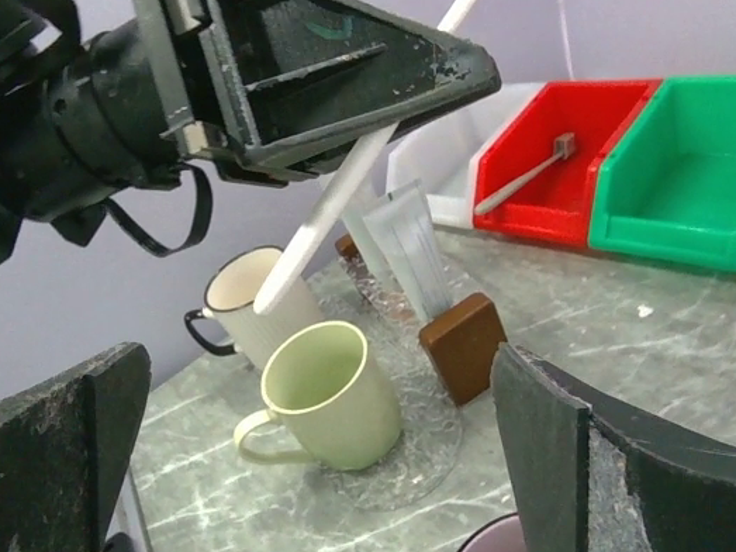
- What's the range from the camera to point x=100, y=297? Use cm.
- 62.6 cm
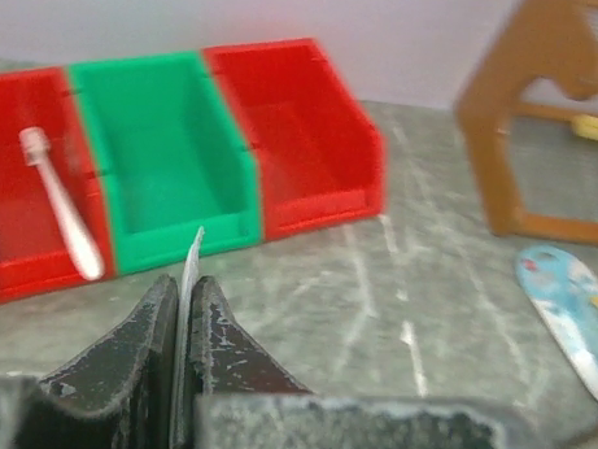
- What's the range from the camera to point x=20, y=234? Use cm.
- 42.7 cm
